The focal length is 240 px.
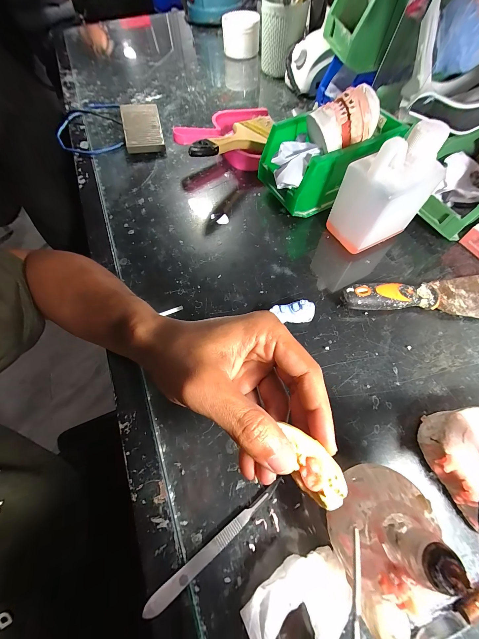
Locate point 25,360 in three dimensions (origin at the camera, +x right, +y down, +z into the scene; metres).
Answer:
(-0.937, 0.182, 1.045)

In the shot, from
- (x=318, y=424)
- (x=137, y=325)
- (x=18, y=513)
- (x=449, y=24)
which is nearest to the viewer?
(x=318, y=424)

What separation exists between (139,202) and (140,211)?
0.076 feet

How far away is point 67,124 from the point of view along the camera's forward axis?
505mm

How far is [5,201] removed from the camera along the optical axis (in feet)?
3.94

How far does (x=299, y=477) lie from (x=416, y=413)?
0.18m

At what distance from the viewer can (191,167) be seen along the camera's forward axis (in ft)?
1.38

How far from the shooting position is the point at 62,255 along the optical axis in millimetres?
262

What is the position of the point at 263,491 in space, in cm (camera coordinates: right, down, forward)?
(2.2, 15.6, 21.7)

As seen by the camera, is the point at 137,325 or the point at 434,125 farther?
the point at 434,125

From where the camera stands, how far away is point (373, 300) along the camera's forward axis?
273mm

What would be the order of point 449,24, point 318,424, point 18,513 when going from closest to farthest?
point 318,424 < point 18,513 < point 449,24

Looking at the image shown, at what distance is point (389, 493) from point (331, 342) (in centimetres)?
14.8

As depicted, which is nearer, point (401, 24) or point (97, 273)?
point (97, 273)

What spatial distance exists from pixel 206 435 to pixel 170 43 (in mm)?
1598

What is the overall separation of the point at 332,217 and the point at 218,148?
0.640 ft

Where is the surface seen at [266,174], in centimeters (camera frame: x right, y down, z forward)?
(4.0, -22.0, 36.1)

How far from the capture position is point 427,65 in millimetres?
289

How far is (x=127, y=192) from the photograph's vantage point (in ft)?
1.31

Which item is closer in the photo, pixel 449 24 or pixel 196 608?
pixel 196 608

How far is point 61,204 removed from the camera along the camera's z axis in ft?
3.76

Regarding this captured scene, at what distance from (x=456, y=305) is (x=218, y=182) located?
0.39 metres

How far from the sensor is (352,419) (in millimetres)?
242
